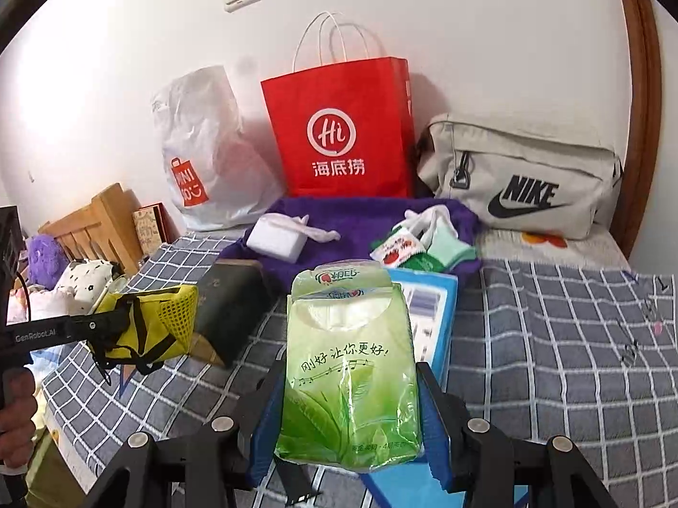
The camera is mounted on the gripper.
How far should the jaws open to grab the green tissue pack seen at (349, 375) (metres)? 0.048 m.
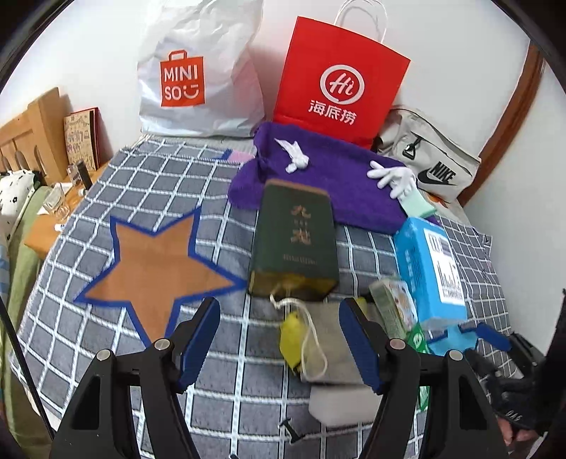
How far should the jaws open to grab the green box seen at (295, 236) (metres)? 0.078 m.
